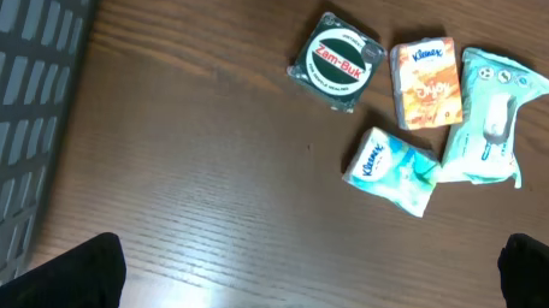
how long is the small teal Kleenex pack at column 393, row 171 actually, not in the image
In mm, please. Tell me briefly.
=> It's 72 mm long.
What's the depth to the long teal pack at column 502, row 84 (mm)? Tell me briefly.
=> 335 mm, roughly.
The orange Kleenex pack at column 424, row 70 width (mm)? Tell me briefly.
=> I'd put it at 55 mm.
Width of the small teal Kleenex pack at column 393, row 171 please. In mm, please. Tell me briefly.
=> Around 47 mm, I'd say.
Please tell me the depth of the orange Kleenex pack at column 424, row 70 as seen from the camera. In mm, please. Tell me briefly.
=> It's 328 mm away.
